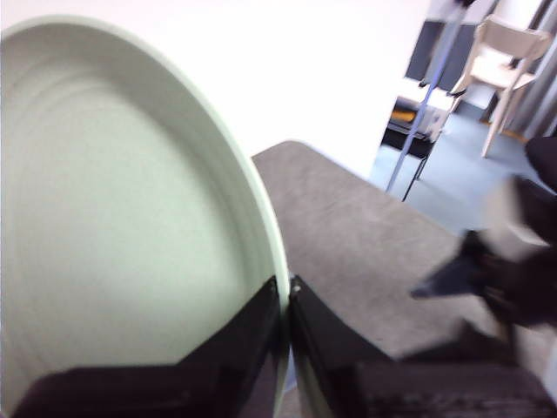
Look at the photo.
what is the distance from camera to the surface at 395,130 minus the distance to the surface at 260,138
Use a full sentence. The extra depth of the surface at 395,130 over the surface at 260,138 is 37.1 inches.
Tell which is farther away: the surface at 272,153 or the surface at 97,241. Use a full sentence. Comparing the surface at 97,241 and the surface at 272,153, the more distant object is the surface at 272,153.
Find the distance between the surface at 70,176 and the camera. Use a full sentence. The distance between the lens and the surface at 70,176 is 6.6 inches.
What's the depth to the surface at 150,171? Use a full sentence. Relative to the camera, the surface at 150,171 sits at a depth of 6.3 inches.
